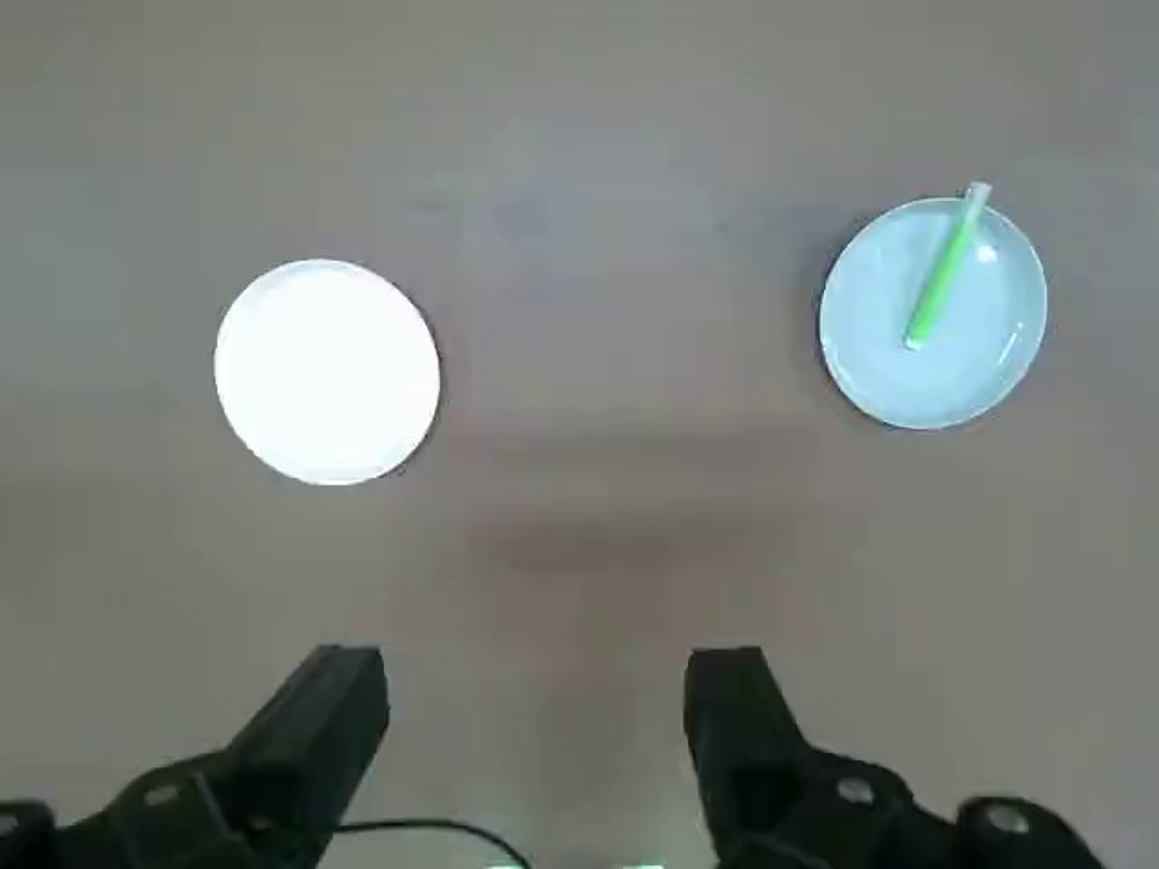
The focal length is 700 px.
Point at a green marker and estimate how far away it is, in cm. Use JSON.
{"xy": [935, 294], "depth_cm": 55.8}
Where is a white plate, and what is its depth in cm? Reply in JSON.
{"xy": [980, 352], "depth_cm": 57.8}
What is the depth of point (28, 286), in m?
0.57
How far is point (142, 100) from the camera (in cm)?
54.9
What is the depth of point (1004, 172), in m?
0.56
